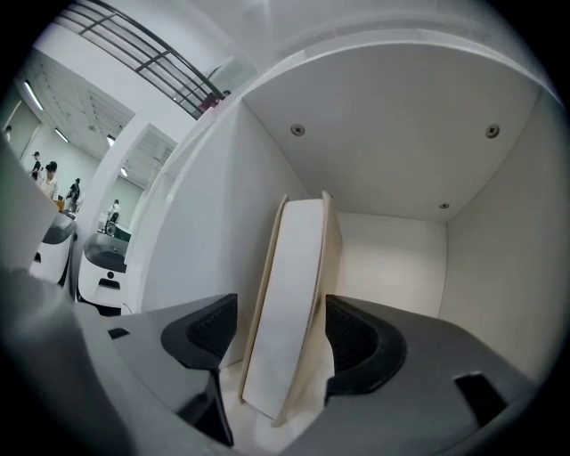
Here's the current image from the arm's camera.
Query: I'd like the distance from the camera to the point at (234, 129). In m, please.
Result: about 0.104m
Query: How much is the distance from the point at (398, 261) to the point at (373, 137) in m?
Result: about 0.199m
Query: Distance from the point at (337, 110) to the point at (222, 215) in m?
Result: about 0.131m
